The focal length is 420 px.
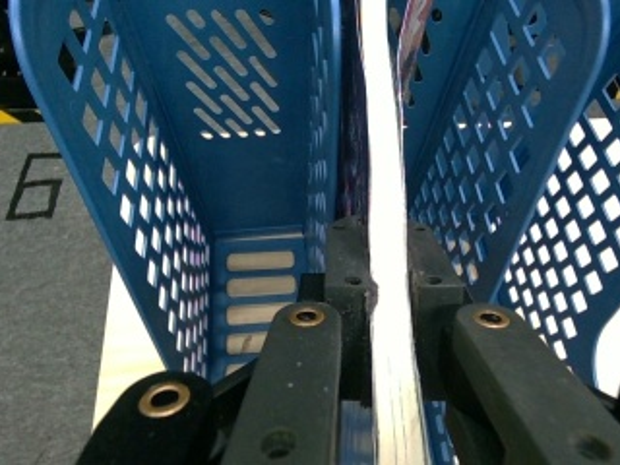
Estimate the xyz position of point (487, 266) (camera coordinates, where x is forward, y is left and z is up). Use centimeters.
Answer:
(20.8, -9.0, -1.7)

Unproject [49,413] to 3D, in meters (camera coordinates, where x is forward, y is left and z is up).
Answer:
(0.898, 0.532, -0.372)

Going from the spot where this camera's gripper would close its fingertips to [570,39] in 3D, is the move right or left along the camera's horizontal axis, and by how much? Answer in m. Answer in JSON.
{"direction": "right", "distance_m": 0.071}

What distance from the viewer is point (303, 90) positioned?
0.241 metres

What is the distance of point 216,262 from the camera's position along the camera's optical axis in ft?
1.226

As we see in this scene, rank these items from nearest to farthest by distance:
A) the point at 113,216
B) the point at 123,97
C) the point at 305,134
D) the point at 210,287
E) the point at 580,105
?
1. the point at 580,105
2. the point at 113,216
3. the point at 123,97
4. the point at 305,134
5. the point at 210,287

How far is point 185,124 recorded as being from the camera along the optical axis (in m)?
0.256

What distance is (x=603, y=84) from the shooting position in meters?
0.223

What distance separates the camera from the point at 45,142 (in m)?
1.225

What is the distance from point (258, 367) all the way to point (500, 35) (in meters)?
0.187

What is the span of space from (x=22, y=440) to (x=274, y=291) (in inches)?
32.56

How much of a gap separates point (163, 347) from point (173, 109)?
0.427 feet

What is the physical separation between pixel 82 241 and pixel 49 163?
0.276m

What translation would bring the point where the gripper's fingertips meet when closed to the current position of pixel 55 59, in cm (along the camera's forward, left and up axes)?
(1.8, 9.4, 5.9)

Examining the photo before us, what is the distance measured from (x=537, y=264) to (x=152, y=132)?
272 millimetres

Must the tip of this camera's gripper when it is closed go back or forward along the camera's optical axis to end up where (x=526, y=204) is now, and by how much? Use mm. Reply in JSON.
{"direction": "forward", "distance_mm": 59}

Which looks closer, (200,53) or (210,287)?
(200,53)

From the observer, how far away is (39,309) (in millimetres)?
1003

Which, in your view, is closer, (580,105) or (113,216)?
(580,105)

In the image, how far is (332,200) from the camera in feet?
0.557

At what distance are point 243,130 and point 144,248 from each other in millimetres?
104

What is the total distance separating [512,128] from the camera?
7.15 inches

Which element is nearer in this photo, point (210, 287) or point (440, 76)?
point (440, 76)

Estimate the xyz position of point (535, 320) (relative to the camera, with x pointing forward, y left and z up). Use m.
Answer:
(0.309, -0.173, -0.068)

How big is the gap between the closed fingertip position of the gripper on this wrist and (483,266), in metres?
0.124

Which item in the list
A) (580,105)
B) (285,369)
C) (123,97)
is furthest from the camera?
(123,97)

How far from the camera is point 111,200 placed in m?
0.164
